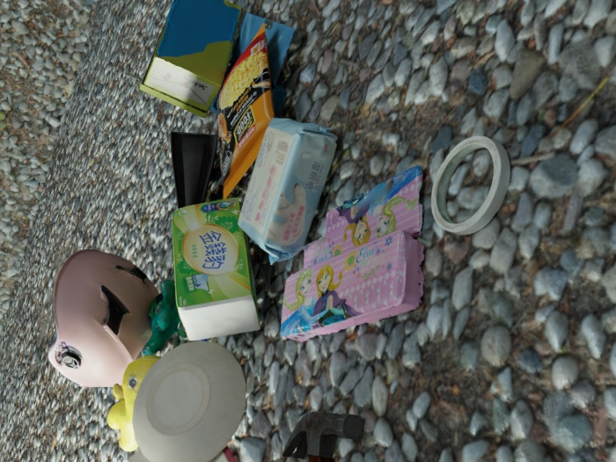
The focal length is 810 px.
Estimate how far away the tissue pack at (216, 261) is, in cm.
114.6
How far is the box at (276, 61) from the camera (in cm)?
127.2
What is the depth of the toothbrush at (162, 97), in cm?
139.1
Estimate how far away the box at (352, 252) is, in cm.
90.2
